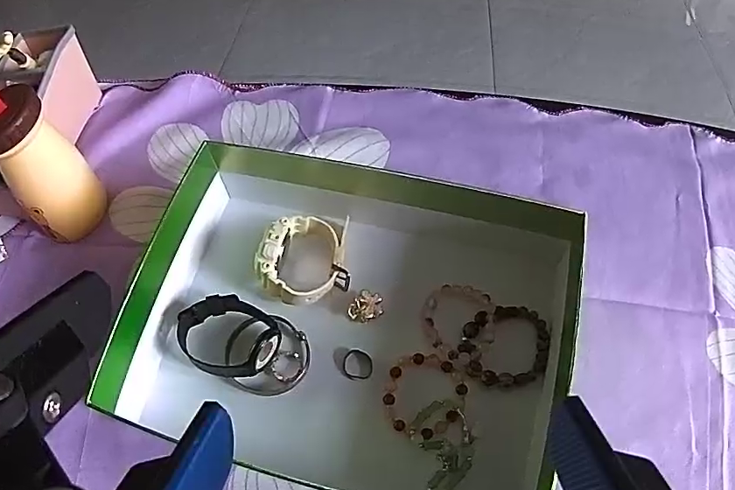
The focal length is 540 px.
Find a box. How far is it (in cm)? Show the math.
Pixel: (394, 192)
Endpoints: (312, 486), (381, 168)
Apparent size = √((381 - 312)² + (486 - 168)²) = 325 px
Actual size ≈ 21.4 cm
Depth = focal length · actual size / apparent size = 540 · 21.4 / 325 = 35.6 cm
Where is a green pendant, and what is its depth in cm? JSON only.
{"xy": [448, 463], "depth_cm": 33.1}
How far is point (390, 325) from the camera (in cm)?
37.7
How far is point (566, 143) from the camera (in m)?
0.457
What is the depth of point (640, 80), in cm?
110.4
